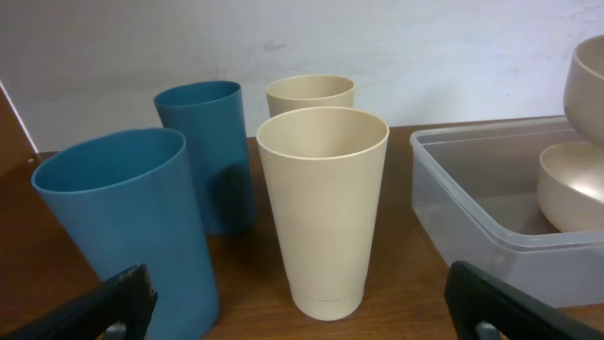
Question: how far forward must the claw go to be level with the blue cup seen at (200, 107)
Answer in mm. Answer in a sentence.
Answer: It's 208 millimetres.

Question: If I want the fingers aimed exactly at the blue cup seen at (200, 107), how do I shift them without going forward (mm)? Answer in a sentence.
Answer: Shift it 94 millimetres left and 1 millimetre up.

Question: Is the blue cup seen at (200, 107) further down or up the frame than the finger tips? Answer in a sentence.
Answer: In the frame, the blue cup seen at (200, 107) appears further up.

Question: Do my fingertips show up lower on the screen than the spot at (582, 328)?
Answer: No.

